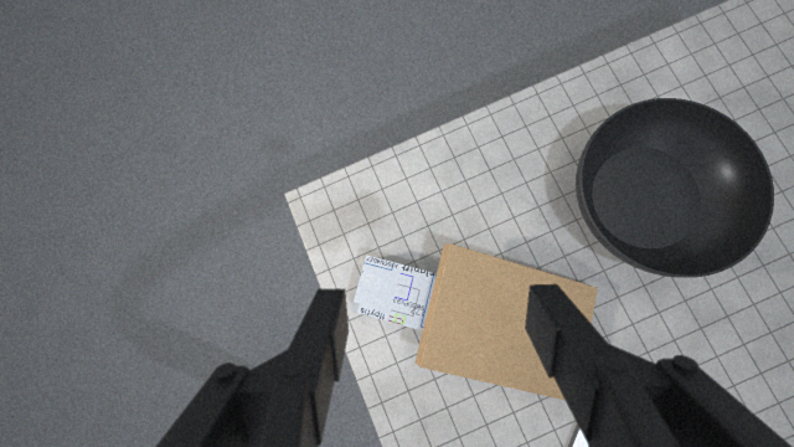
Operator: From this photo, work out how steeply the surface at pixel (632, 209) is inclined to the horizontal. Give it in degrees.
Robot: 0
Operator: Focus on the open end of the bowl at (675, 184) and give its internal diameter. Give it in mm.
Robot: 162
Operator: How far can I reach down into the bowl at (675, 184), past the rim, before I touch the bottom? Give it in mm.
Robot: 47
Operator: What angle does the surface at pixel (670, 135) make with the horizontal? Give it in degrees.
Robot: 45
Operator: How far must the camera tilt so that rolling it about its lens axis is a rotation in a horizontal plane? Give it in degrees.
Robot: 11
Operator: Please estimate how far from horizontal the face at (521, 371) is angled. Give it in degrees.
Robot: 18
